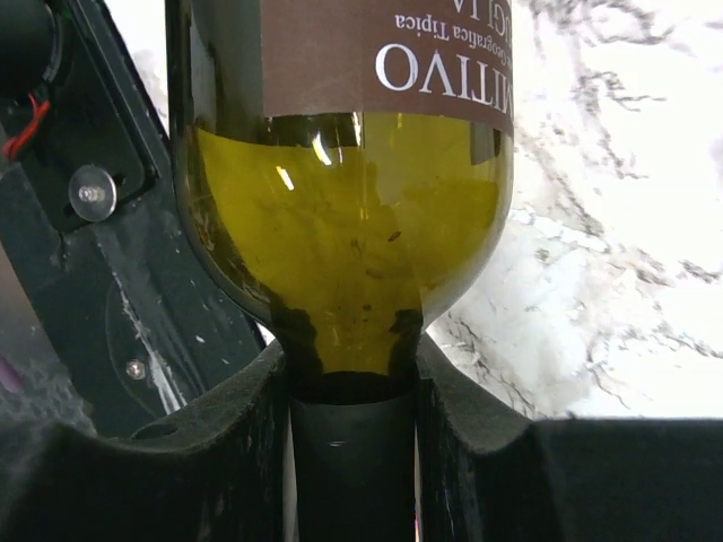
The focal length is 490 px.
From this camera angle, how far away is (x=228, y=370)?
0.890ft

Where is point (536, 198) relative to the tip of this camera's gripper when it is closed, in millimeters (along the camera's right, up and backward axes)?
(79, 53, -70)

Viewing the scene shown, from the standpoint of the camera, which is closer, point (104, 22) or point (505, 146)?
point (505, 146)

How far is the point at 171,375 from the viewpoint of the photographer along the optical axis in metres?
0.279

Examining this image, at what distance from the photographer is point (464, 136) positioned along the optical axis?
0.282ft

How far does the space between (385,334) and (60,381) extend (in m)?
0.279

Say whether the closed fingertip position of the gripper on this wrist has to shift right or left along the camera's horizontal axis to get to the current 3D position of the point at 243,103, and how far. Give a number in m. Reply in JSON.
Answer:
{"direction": "left", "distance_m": 0.019}

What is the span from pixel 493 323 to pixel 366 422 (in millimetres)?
144

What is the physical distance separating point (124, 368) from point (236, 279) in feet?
0.753

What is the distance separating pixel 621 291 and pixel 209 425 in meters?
0.198

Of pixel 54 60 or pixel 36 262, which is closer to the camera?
pixel 54 60

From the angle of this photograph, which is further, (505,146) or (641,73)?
(641,73)

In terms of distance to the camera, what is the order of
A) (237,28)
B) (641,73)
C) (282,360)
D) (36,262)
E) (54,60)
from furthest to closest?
(36,262)
(54,60)
(641,73)
(282,360)
(237,28)

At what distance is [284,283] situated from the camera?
90 mm

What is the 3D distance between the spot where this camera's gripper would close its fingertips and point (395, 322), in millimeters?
54

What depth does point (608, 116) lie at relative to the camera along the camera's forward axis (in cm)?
20.7

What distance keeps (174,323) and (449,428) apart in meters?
0.233

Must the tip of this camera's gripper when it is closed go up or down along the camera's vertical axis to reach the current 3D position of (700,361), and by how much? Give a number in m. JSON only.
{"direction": "down", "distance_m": 0.021}

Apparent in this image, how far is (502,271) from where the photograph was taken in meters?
0.227

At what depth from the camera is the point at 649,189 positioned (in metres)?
0.206

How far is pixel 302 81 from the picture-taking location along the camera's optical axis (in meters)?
0.078

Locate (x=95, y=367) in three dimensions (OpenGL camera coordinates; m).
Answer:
(-0.156, -0.057, -0.290)

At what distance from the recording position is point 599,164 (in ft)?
0.689

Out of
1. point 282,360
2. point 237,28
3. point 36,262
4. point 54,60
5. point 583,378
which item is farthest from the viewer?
point 36,262

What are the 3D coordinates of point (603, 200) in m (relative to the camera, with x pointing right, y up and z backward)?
(0.107, 0.031, -0.212)

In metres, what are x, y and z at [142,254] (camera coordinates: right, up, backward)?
(-0.120, 0.009, -0.273)

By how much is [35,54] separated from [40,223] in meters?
0.091
